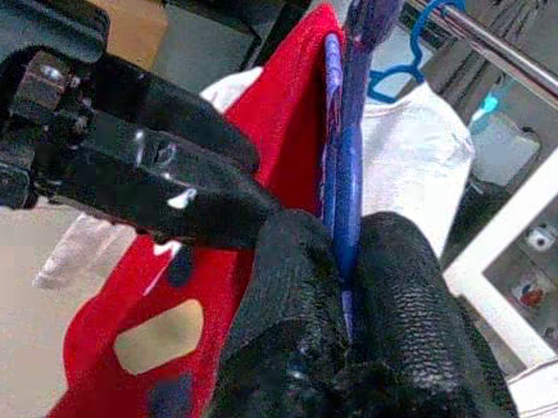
1. The point at (503, 291) farther than the point at (277, 314) by in centimetres?
98.2 cm
2. I need the actual distance from the point at (285, 136) to the point at (503, 291), not the on-screen one. Measure in centimetres.
101.3 cm
3. Let me know the depth of the point at (253, 135). Measure in centimetres.
18.5 cm
4. Say how much deeper the point at (539, 241) sits than the point at (266, 227). Measure in centimetres.
91.0 cm
